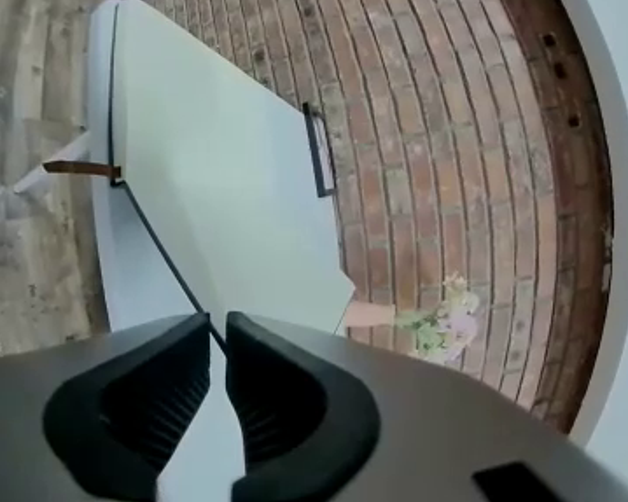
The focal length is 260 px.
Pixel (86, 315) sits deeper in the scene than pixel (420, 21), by 15.3 cm.
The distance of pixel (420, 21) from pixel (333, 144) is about 38.4 cm.
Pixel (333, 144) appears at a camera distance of 65.0 cm.
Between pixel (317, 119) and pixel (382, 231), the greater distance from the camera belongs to pixel (382, 231).
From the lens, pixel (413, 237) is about 65.9 cm away.
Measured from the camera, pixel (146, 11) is 11.0 cm away.
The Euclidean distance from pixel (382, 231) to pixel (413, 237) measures 7.5 cm.
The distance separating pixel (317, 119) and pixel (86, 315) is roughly 92.2 cm.
